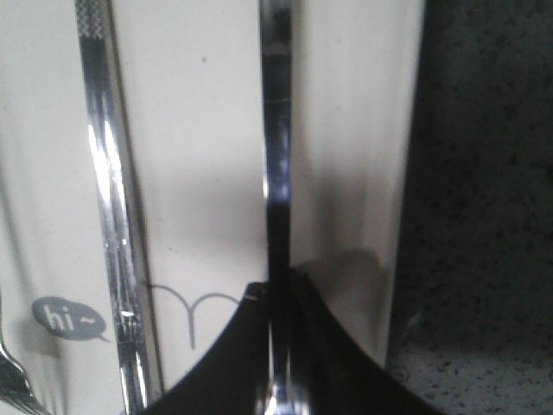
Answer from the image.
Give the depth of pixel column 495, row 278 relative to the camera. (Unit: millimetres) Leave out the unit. 112
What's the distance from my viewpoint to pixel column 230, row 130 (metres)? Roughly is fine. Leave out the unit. 0.12
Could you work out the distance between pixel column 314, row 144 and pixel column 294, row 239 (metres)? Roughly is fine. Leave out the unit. 0.03
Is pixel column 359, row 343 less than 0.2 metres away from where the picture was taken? yes
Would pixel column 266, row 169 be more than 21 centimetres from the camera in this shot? no
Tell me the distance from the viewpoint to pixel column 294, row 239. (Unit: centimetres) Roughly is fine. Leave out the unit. 12
